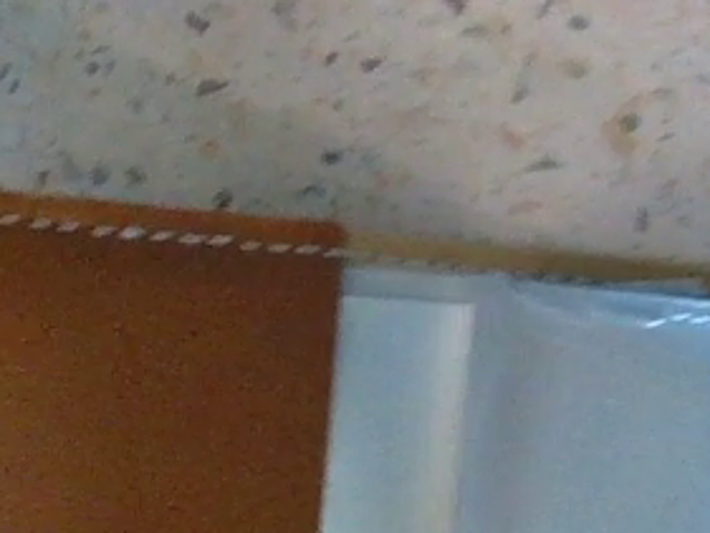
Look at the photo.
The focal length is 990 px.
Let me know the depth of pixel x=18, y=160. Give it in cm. The depth is 13 centimeters.
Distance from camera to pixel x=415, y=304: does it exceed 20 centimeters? no
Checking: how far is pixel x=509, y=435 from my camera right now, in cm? Estimated at 11 centimeters.
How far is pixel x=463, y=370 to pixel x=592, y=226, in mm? approx 21 millimeters
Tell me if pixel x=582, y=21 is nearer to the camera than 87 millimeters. no
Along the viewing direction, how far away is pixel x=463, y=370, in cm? The depth is 11 centimeters.
